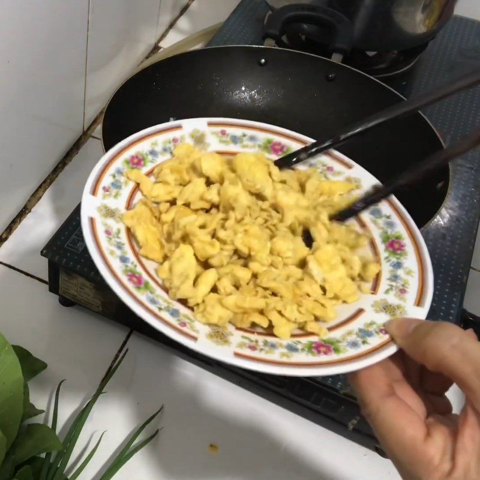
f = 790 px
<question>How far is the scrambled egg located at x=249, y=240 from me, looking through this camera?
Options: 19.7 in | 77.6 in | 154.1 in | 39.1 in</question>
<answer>19.7 in</answer>
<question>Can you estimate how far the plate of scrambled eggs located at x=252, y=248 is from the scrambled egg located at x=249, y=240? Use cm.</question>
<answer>0.5 cm</answer>
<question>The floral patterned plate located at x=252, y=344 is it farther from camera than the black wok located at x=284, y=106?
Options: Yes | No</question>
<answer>No</answer>
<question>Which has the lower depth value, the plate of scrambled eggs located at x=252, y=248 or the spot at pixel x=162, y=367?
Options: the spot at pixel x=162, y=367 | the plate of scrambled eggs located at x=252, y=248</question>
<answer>the plate of scrambled eggs located at x=252, y=248</answer>
